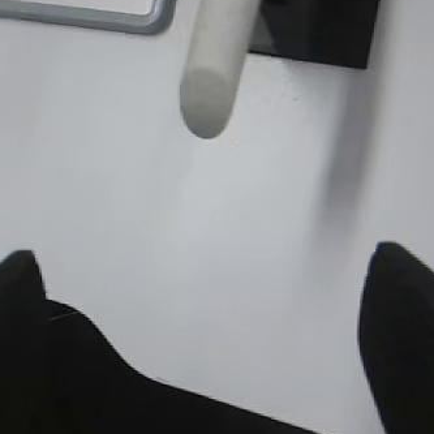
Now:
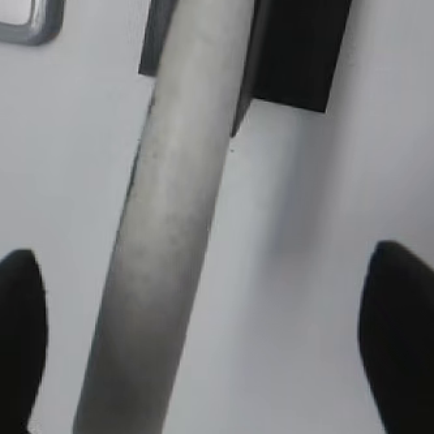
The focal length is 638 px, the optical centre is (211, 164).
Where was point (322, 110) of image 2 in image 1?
[364, 67]
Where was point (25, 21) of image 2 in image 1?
[147, 13]
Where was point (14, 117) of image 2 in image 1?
[131, 85]
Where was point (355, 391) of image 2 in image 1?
hidden
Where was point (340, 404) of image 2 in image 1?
hidden
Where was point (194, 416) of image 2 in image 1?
[257, 339]
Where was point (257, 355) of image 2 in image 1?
[314, 277]
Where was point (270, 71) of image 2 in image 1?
[323, 39]
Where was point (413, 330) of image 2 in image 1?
on the gripper
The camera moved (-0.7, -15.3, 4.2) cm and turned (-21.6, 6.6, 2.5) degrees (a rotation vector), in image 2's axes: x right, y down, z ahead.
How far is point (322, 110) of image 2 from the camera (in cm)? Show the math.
Match in image 1: (364, 67)
Lens distortion: small
Without the rotation = (364, 67) rotated by (21.6, -6.6, -2.5) degrees = (293, -209)
Disparity in y = -209 − 110 = -319 px
Pixels from centre = -209 − 164 = -373 px
Depth = (focal length × move down − pixels from centre × move ahead) / disparity = (638 × (-15.3) − (-373) × 4.2) / (-319) = (-9761.4 − (-1566.6)) / (-319) = -8194.8 / (-319) = 25.7 cm
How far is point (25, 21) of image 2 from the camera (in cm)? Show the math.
Match in image 1: (147, 13)
Lens distortion: small
Without the rotation = (147, 13) rotated by (21.6, -6.6, -2.5) degrees = (37, -283)
Disparity in y = -283 − 21 = -304 px
Pixels from centre = -283 − 164 = -447 px
Depth = (focal length × move down − pixels from centre × move ahead) / disparity = (638 × (-15.3) − (-447) × 4.2) / (-304) = (-9761.4 − (-1877.4)) / (-304) = -7884 / (-304) = 25.9 cm
